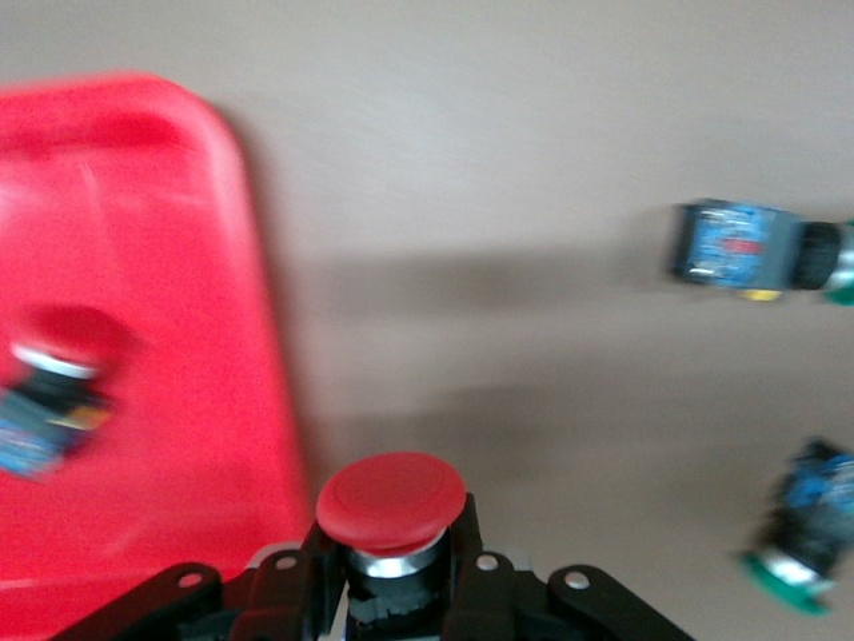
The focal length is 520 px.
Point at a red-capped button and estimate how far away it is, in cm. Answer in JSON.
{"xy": [387, 504], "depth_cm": 13.2}
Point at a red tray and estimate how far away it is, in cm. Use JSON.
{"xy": [126, 212], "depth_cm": 23.9}
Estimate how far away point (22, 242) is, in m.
0.244
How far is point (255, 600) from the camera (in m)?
0.102
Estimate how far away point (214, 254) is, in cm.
24.2
